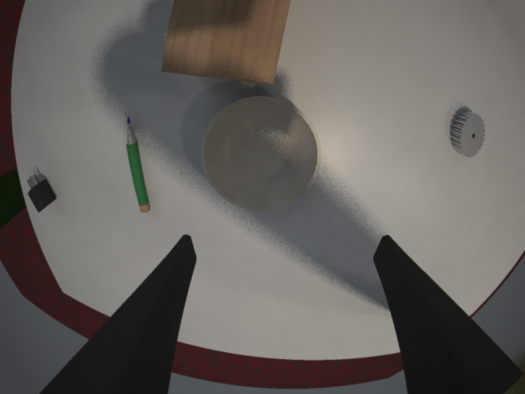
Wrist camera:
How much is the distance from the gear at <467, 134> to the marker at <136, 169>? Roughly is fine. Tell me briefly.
35 centimetres or so.
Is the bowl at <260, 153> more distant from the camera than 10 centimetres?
Yes.
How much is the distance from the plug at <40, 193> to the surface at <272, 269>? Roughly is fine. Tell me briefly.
Estimated: 34 centimetres.
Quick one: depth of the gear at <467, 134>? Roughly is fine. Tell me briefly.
Around 16 centimetres.
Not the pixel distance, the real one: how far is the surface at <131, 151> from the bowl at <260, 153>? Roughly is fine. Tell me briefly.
About 12 centimetres apart.
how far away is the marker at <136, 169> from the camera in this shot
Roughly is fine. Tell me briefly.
Maybe 19 centimetres.
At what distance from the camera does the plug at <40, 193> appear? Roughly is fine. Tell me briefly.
It's roughly 19 centimetres from the lens.
